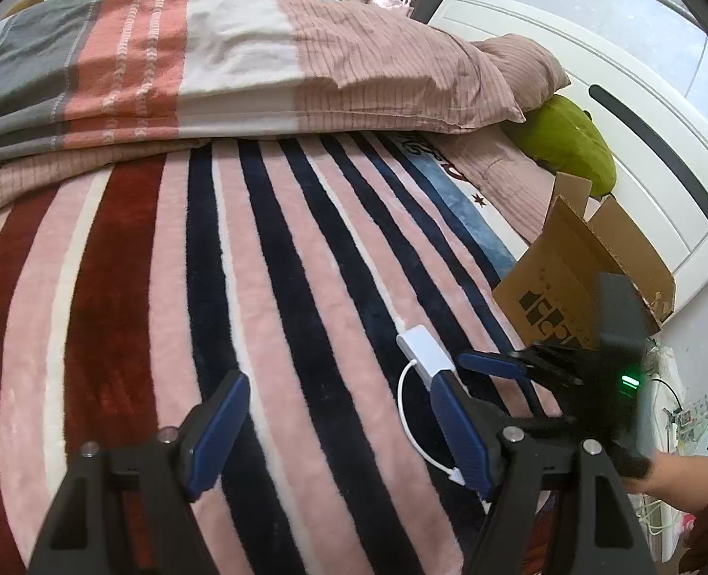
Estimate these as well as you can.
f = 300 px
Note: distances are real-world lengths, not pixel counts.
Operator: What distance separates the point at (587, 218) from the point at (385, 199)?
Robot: approx. 403 mm
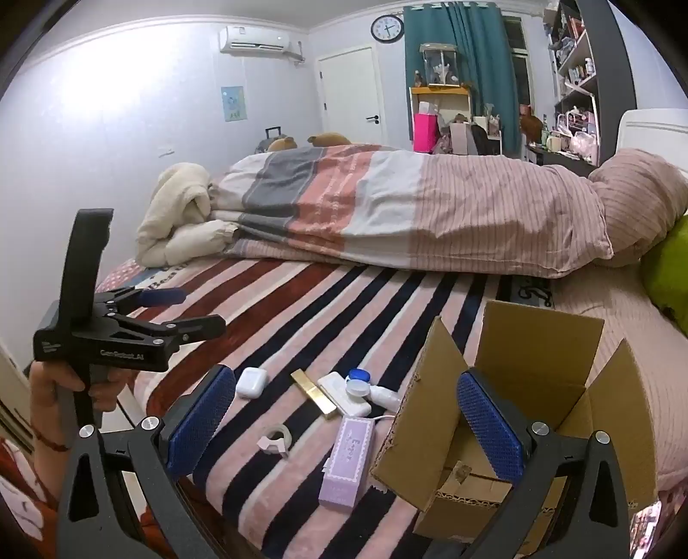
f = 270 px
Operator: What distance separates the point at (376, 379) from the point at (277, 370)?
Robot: approx. 153 mm
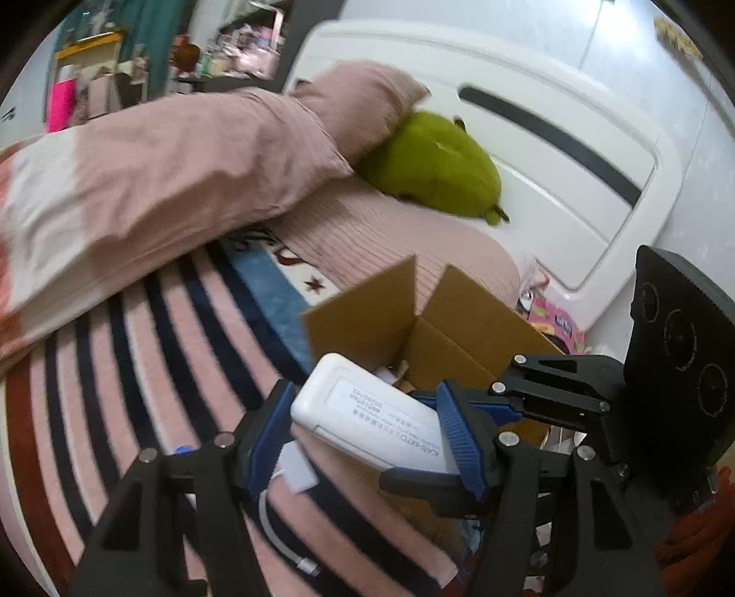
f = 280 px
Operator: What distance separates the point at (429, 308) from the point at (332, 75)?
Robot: approx. 466 mm
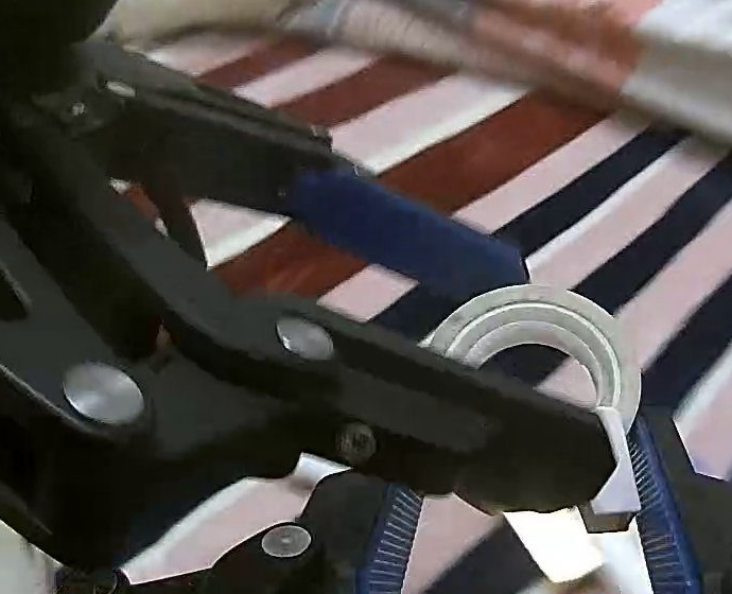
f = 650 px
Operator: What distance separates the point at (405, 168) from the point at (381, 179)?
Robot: approx. 22 mm
